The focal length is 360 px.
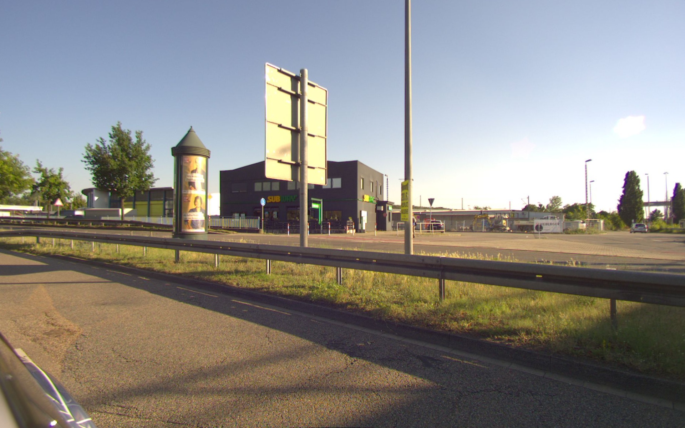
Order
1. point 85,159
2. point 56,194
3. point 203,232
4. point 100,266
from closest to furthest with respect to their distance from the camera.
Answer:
point 100,266 → point 203,232 → point 85,159 → point 56,194

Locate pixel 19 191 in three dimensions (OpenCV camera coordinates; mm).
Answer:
(-23685, -1525, 26501)

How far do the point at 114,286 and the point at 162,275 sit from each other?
1007 mm

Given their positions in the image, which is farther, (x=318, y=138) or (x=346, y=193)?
(x=346, y=193)

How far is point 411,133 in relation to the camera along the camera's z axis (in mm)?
8218

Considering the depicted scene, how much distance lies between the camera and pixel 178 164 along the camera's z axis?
52.9ft

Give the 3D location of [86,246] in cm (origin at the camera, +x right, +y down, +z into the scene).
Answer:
(-1060, 140, 1502)

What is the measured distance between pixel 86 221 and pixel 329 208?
2499 cm

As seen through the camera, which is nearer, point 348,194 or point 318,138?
point 318,138

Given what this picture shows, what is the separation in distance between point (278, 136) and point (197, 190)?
815 cm

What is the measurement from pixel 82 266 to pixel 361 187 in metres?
30.0

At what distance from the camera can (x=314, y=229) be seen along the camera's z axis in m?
38.7

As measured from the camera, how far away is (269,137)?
9565mm

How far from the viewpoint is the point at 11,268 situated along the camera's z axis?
1083 centimetres

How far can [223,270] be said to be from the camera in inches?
328

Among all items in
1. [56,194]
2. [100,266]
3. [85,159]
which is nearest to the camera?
[100,266]

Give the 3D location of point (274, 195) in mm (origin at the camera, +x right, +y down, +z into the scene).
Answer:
(-7123, -1926, 40635)

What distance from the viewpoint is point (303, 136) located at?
33.5ft

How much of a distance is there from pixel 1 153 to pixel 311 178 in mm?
28273

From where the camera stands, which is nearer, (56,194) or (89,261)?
(89,261)

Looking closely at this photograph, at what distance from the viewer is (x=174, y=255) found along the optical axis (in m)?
12.0

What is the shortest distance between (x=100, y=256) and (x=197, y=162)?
577 centimetres

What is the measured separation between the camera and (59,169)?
133 ft
